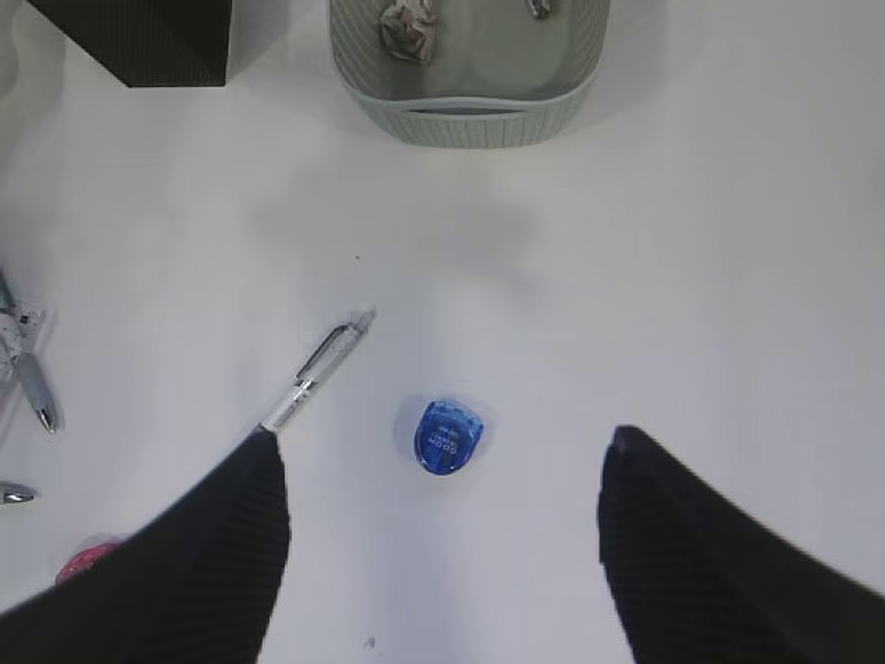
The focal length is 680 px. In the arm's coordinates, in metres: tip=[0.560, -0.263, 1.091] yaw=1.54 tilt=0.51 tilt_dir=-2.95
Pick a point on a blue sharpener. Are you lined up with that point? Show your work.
Blue sharpener: pixel (450, 437)
Where the gripper would land: (488, 381)
Gap right in the picture ≈ -0.022 m
Gap up in the picture ≈ -0.032 m
Picture right, in the arm's axes = (cos(yaw), sin(yaw)) = (cos(1.54), sin(1.54)) = (0.031, 1.000)
Picture up, in the arm's axes = (-sin(yaw), cos(yaw)) = (-1.000, 0.031)
Move = gap right × picture right + gap up × picture up = -0.022 × (0.031, 1.000) + (-0.032) × (-1.000, 0.031) = (0.031, -0.023) m
Target = tip + move = (0.560, -0.263) + (0.031, -0.023) = (0.591, -0.286) m
Distance to move = √(0.031² + (-0.023)²) = 0.039 m
Lined up (within 0.02 m)? 0.039 ≥ 0.02, so no
